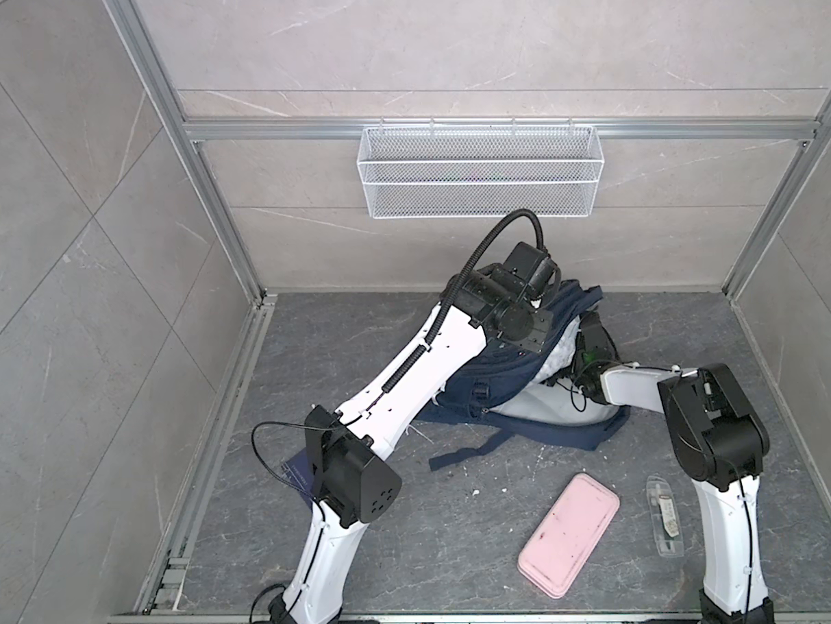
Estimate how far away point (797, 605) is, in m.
0.797
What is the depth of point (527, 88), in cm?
89.2
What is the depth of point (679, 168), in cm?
102.1
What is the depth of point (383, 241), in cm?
116.2
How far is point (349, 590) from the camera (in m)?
0.807
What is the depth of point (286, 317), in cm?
118.7
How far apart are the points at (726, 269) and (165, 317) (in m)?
1.244
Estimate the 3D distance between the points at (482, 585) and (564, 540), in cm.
15.2
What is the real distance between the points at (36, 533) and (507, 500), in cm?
67.9
